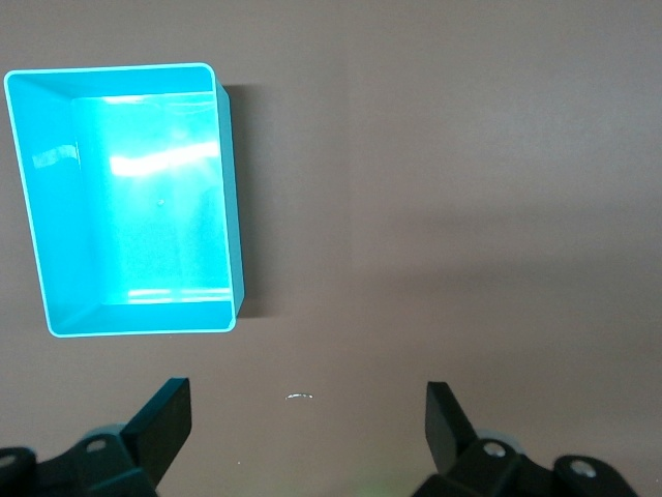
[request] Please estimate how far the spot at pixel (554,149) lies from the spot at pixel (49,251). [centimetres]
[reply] 69.3 centimetres.
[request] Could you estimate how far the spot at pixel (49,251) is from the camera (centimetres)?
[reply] 50.1 centimetres.
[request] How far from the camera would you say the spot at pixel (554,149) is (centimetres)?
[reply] 56.8 centimetres.
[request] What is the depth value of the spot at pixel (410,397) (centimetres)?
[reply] 63.9 centimetres.
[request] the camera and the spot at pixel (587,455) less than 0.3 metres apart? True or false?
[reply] False.
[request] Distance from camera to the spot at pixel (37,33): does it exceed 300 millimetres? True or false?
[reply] True.
